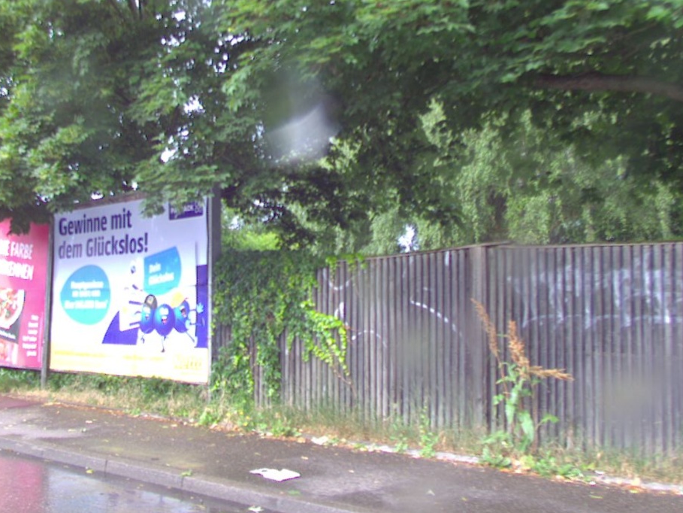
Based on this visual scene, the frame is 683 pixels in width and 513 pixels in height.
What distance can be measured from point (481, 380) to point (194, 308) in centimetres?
392

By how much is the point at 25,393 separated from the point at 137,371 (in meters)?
2.36

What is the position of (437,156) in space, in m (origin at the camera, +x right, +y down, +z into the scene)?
(1.12, -1.17, 9.44)

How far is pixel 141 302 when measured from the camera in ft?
33.9

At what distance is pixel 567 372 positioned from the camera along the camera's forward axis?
7.22m

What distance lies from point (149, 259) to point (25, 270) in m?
3.13

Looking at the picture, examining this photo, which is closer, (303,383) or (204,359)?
(303,383)

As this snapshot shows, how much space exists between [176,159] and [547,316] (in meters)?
4.25

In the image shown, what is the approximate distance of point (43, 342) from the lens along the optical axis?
1147cm

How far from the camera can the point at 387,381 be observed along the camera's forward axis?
8220mm

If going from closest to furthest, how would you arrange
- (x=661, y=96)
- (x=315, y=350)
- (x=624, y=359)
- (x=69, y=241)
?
(x=624, y=359) < (x=661, y=96) < (x=315, y=350) < (x=69, y=241)

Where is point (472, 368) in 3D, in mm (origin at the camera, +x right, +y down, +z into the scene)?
(1272, 1089, 7747)

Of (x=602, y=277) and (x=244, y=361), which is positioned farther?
(x=244, y=361)

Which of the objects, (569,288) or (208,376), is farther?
(208,376)

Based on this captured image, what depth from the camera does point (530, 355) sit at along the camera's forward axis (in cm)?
739

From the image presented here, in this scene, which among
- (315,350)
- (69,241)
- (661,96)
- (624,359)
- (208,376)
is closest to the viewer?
(624,359)

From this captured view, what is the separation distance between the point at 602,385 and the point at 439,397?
1.55m

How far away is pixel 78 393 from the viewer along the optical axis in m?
10.8

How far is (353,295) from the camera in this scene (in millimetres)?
8561

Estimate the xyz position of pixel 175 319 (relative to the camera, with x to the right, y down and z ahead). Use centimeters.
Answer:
(-225, 82, 991)

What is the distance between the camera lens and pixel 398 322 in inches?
321

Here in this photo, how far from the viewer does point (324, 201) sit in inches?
487

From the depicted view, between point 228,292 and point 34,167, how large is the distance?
2.81 m
